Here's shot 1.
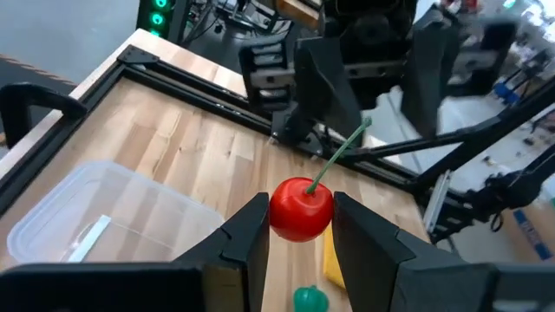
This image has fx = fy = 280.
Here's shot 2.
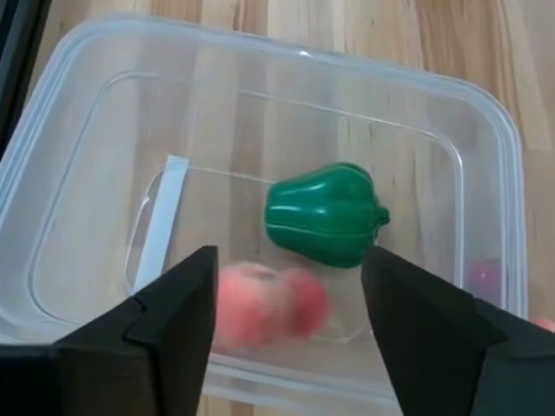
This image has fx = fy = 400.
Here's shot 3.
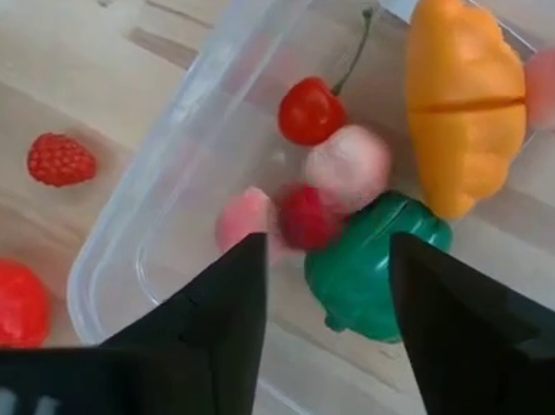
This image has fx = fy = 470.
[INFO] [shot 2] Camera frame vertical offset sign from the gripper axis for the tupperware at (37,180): up
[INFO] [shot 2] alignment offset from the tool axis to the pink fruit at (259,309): left: 1.1 centimetres, then down: 5.2 centimetres
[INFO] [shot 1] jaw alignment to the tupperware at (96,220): left: 23.6 centimetres, then down: 13.4 centimetres
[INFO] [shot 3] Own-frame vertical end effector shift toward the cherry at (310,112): up
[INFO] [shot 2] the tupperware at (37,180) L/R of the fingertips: left
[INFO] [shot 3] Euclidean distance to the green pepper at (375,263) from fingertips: 5.5 centimetres
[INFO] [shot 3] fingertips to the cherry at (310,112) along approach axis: 6.6 centimetres
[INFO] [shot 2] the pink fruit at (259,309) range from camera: 17.8 centimetres
